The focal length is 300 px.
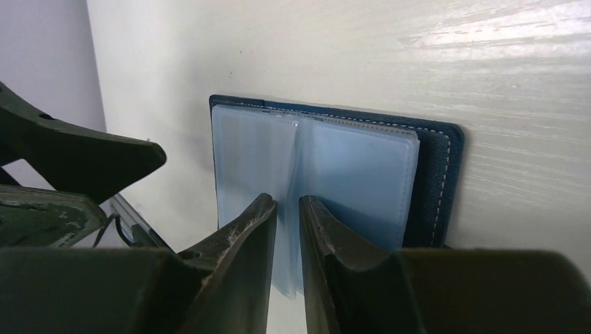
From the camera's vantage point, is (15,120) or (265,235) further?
(15,120)

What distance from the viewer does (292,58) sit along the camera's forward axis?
15.2 centimetres

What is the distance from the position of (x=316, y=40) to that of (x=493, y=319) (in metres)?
0.131

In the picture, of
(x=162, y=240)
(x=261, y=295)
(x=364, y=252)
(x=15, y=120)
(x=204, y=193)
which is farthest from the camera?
(x=162, y=240)

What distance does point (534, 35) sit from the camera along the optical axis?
0.080 meters

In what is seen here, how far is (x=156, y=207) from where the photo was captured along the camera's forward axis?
379mm

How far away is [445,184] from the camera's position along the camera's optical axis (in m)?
0.101

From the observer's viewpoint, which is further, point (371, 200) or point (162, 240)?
point (162, 240)

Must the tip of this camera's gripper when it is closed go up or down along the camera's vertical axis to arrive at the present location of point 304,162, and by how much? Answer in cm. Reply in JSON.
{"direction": "up", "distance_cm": 2.0}

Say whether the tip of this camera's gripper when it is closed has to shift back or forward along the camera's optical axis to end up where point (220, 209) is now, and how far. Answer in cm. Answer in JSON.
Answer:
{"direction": "forward", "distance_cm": 7.1}

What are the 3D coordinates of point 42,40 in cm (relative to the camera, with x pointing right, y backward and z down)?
(-42.0, -49.9, -21.1)

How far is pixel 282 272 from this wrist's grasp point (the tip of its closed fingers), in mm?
49

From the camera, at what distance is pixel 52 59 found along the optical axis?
1.677 feet

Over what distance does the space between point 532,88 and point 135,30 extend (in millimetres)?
370

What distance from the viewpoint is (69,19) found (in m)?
0.516

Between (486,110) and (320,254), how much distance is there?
6.7 centimetres

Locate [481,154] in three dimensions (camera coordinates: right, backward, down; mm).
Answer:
(60, -94, -4)

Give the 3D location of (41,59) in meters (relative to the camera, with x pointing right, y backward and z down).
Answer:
(-0.425, -0.502, -0.180)

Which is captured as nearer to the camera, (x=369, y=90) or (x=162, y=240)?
(x=369, y=90)

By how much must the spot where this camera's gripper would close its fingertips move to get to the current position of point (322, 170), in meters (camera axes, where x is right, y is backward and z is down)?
(0.016, 0.013, -0.016)

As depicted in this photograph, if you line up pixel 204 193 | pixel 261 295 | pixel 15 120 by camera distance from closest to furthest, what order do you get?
1. pixel 261 295
2. pixel 15 120
3. pixel 204 193

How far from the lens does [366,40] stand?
119 mm

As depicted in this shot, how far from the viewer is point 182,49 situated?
24.6 centimetres

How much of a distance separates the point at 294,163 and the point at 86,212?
9.2 cm

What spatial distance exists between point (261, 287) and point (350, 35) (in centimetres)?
10.4

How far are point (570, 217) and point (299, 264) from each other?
0.380 feet

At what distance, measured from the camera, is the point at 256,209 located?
0.118 meters
